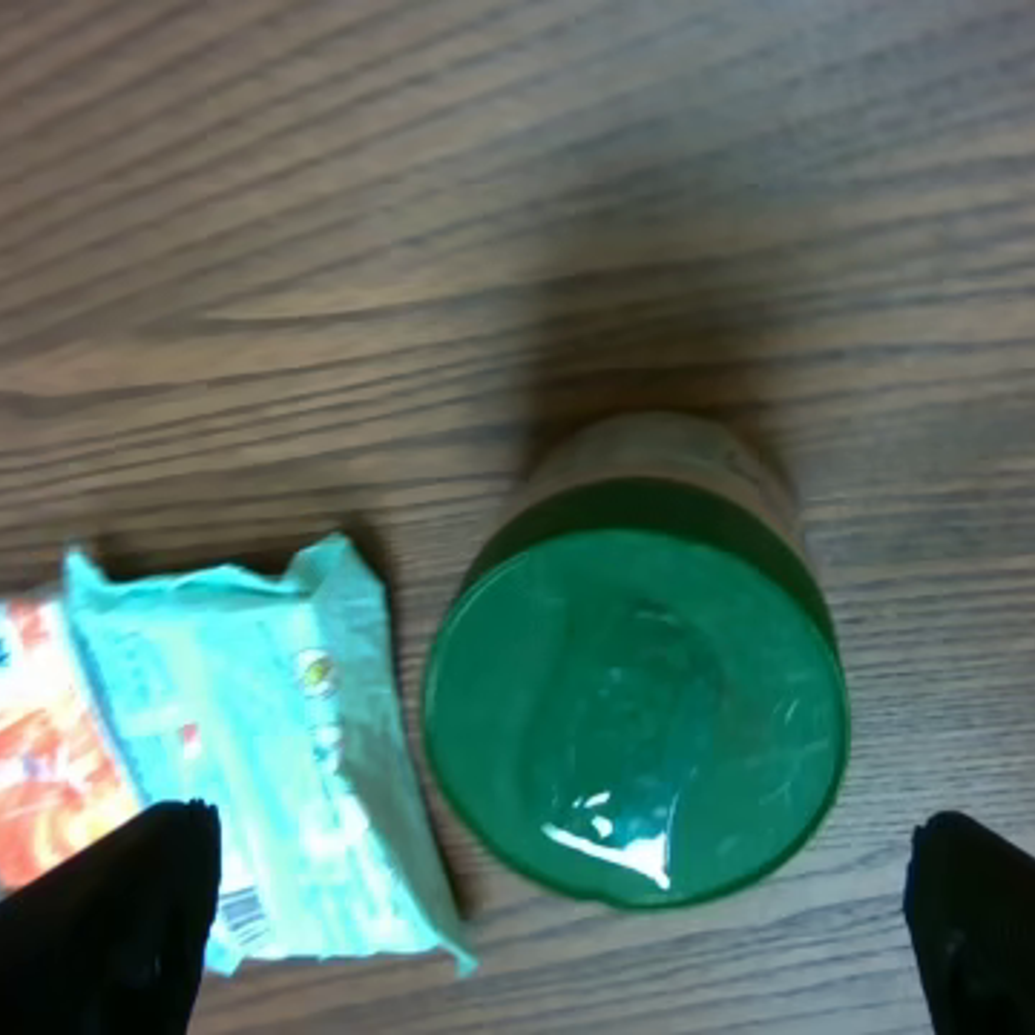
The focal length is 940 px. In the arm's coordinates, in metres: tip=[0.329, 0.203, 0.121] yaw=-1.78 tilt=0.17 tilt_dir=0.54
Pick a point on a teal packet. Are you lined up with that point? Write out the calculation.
Teal packet: at (234, 656)
Going straight down, the gripper lands at: (603, 656)
Error right in the picture ~ -0.089 m
Error up in the picture ~ -0.034 m
Picture right, in the arm's axes = (cos(yaw), sin(yaw)) = (cos(-1.78), sin(-1.78)) = (-0.208, -0.978)
Picture up, in the arm's axes = (-sin(yaw), cos(yaw)) = (0.978, -0.208)
Move = error right * picture right + error up * picture up = -0.089 * (-0.208, -0.978) + (-0.034) * (0.978, -0.208) = (-0.015, 0.094) m
New position = tip + move = (0.329, 0.203) + (-0.015, 0.094) = (0.314, 0.297) m
Length of the move = sqrt((-0.015)**2 + 0.094**2) = 0.095 m
Lined up (within 0.02 m)? 0.095 >= 0.02, so no
